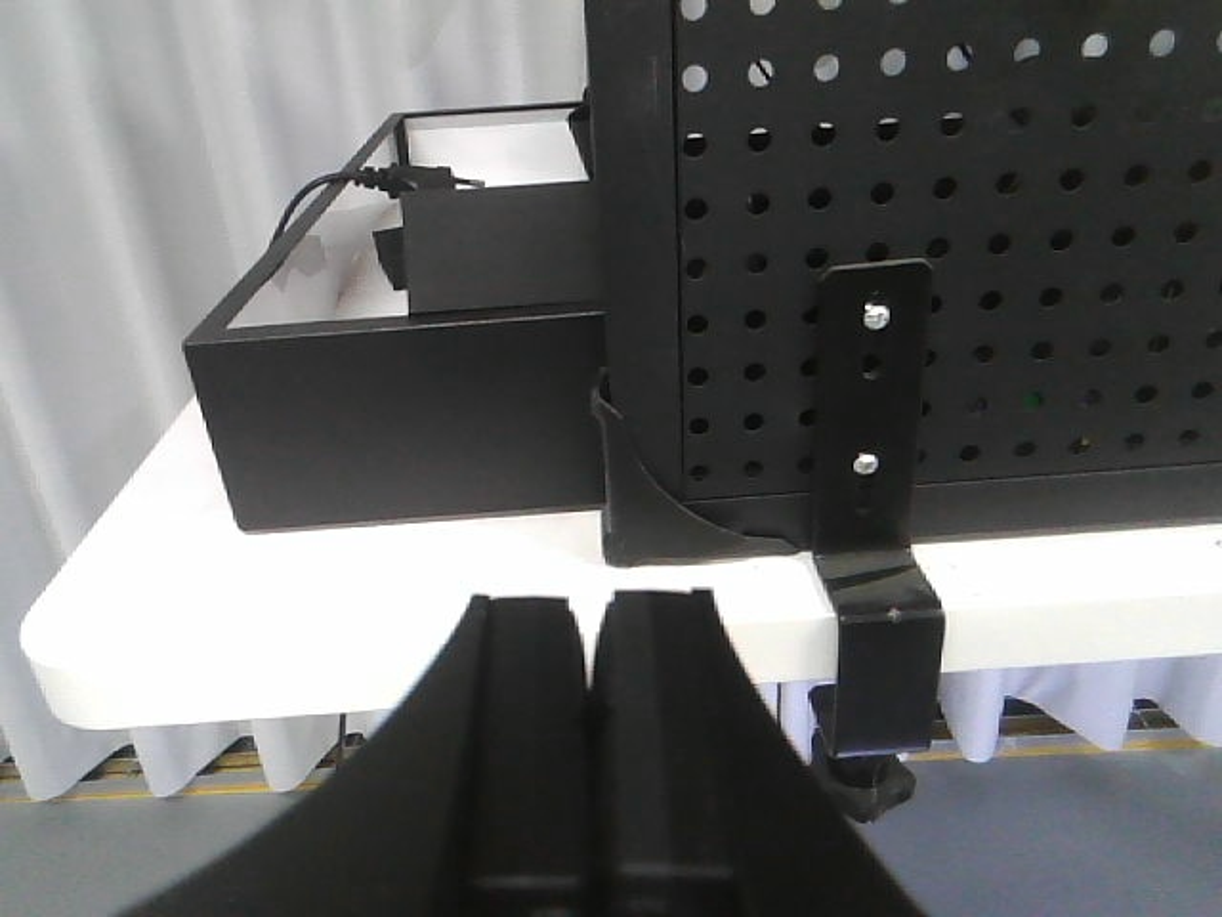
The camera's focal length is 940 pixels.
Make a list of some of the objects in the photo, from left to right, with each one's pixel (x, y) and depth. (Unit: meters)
- white curtain: [151, 149], 0.946 m
- black box: [323, 402], 0.305 m
- black clamp bracket: [871, 319], 0.255 m
- black perforated metal panel: [1056, 165], 0.239 m

